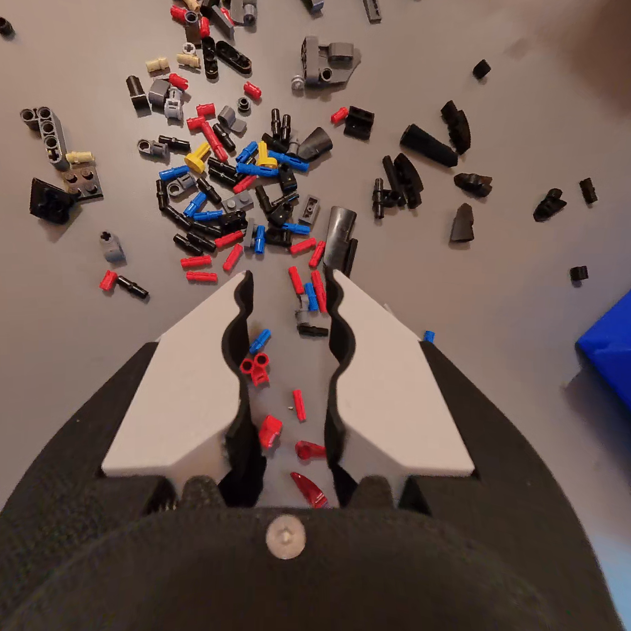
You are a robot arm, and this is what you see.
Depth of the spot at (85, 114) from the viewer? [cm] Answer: 16.8 cm
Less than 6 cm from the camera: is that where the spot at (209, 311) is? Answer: No
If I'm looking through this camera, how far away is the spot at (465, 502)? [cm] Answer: 6.1 cm
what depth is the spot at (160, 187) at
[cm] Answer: 16.9 cm
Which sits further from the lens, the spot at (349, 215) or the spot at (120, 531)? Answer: The spot at (349, 215)
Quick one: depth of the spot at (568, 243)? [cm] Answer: 22.9 cm
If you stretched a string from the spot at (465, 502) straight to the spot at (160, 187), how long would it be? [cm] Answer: 18.3 cm
